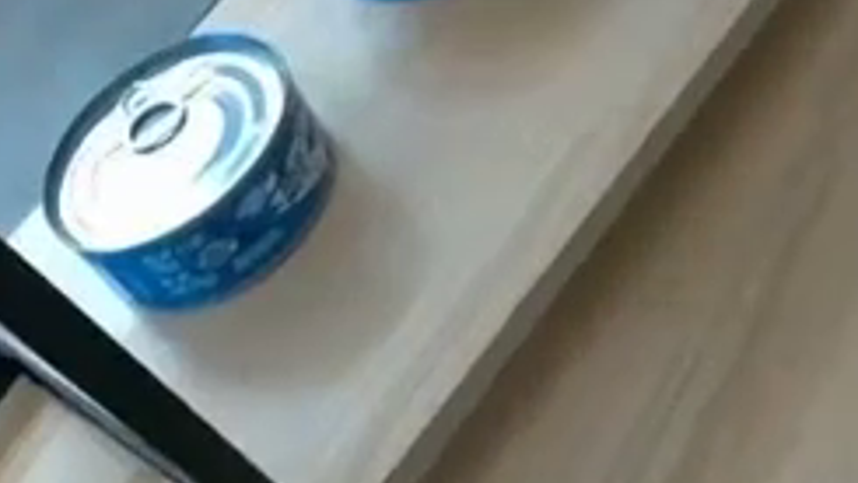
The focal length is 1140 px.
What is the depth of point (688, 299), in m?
0.324
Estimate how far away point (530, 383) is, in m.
0.332
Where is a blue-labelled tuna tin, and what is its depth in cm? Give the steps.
Position in the image: (190, 173)
Edges: (82, 254), (298, 99)
Span in the image = √((298 − 82)² + (254 − 99)²) = 266 px
Real span ≈ 7.7 cm
Distance from the camera = focal length × real span ÷ span in the image = 1140 × 7.7 ÷ 266 = 33.0 cm
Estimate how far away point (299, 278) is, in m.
0.330
